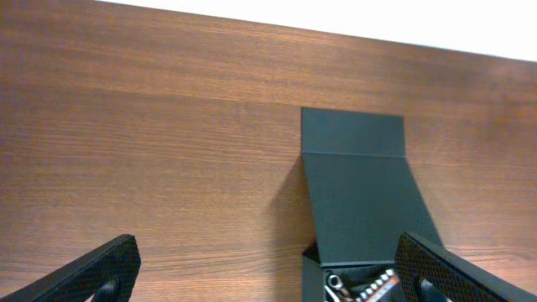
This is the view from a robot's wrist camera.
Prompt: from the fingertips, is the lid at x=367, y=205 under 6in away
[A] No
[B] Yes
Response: [A]

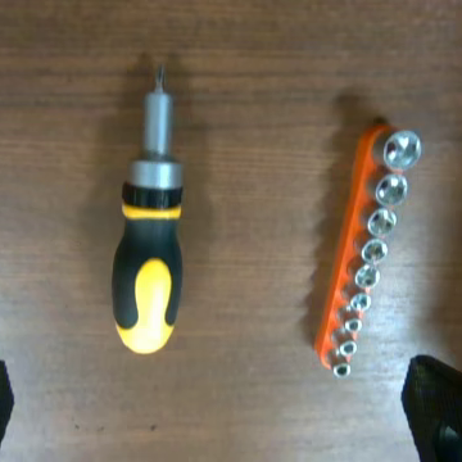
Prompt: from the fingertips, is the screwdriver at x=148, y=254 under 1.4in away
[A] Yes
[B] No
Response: [B]

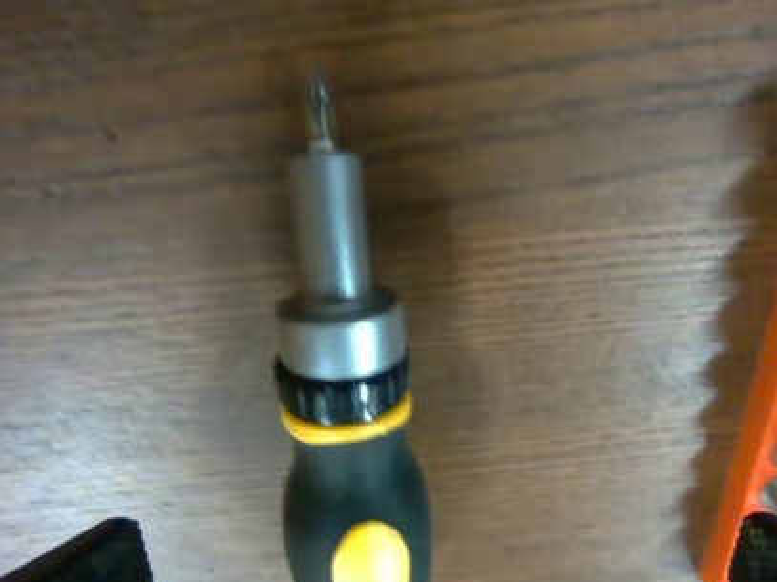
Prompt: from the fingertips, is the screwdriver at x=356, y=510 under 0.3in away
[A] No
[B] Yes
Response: [A]

